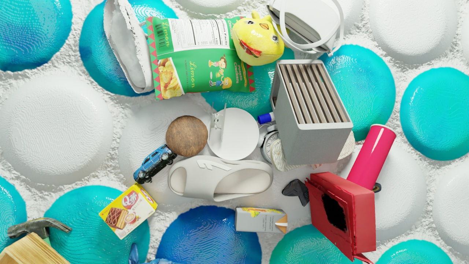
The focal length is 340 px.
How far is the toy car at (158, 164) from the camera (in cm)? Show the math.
Edges: (135, 181), (170, 150)
True size parallel to the image plane ≈ 11.5 cm
Size in pixels = √((170 - 135)² + (181 - 150)²) = 47 px
Distance from the camera = focal length × true size / size in pixels = 340 × 11.5 / 47 = 83.2 cm
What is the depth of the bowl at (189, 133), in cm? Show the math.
Edges: (165, 136), (208, 136)
True size parallel to the image plane ≈ 10.4 cm
Size in pixels = 208 - 165 = 43 px
Distance from the camera = focal length × true size / size in pixels = 340 × 10.4 / 43 = 82.2 cm
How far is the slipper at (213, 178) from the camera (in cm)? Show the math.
Edges: (168, 173), (271, 183)
True size parallel to the image plane ≈ 25.3 cm
Size in pixels = √((271 - 168)² + (183 - 173)²) = 103 px
Distance from the camera = focal length × true size / size in pixels = 340 × 25.3 / 103 = 83.5 cm
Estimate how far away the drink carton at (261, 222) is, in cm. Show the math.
Edges: (235, 219), (287, 221)
True size parallel to the image plane ≈ 13.2 cm
Size in pixels = √((287 - 235)² + (221 - 219)²) = 52 px
Distance from the camera = focal length × true size / size in pixels = 340 × 13.2 / 52 = 86.3 cm
